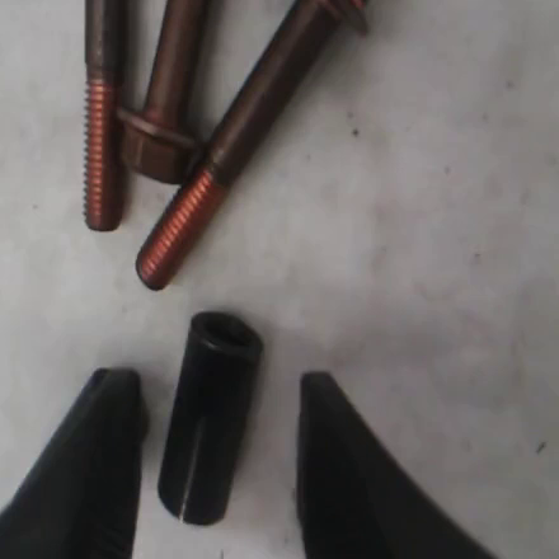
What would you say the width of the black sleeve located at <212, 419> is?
Around 16 mm
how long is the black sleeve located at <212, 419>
Around 46 mm
